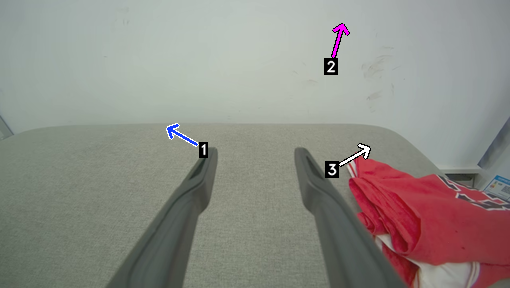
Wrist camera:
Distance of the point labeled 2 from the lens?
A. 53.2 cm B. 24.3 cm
A
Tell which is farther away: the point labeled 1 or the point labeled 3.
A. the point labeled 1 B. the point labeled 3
A
